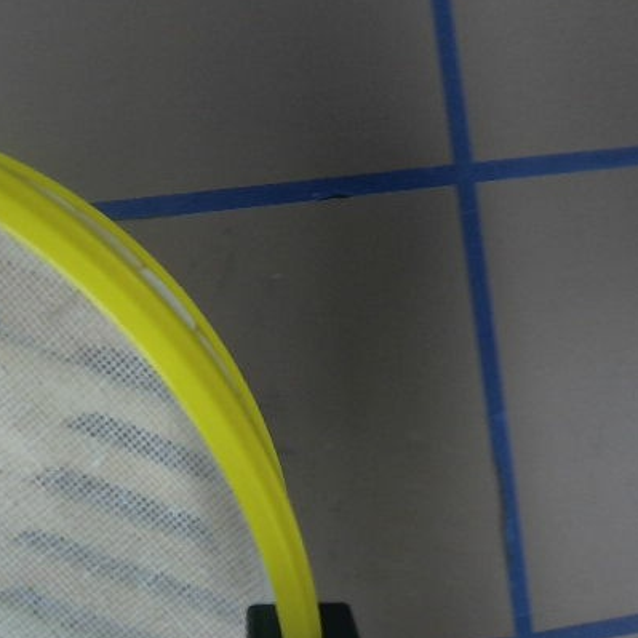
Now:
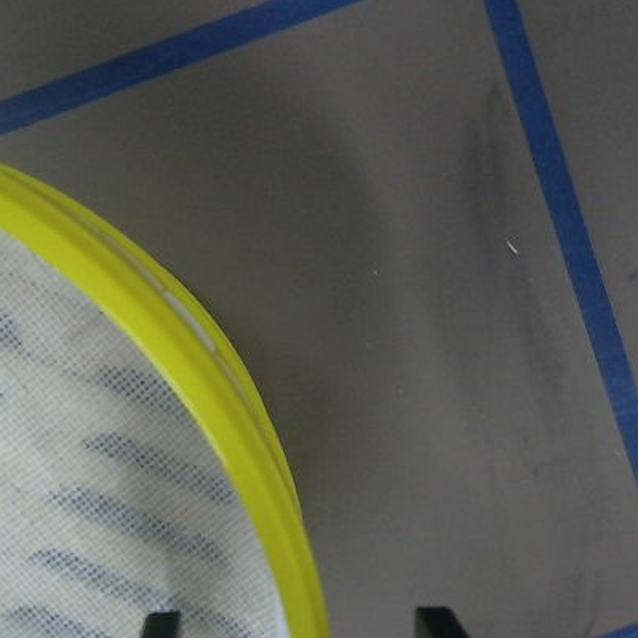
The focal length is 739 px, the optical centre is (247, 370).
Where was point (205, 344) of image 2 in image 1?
moved
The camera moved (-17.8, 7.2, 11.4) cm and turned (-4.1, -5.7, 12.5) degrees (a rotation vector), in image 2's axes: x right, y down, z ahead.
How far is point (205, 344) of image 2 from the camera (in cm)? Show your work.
In image 1: it moved, so can't triangulate
Depth ≈ 13.0 cm
